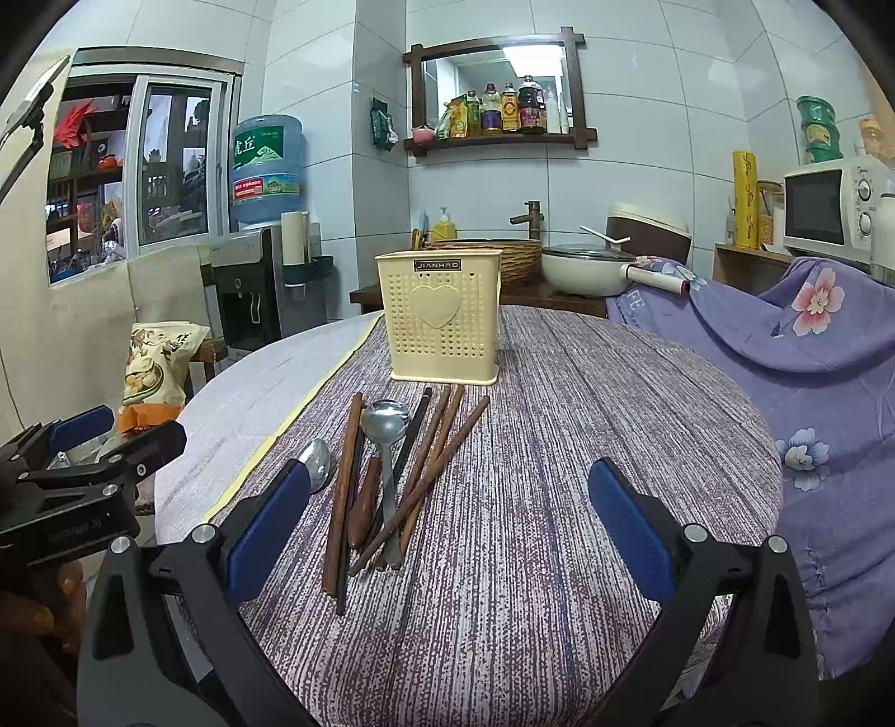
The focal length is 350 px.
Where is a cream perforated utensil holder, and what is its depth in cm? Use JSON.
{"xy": [439, 296], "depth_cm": 37.8}
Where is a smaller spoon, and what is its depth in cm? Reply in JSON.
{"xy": [315, 455], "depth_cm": 26.1}
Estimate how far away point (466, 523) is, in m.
0.21
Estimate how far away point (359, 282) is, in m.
1.15
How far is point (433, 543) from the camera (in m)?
0.20
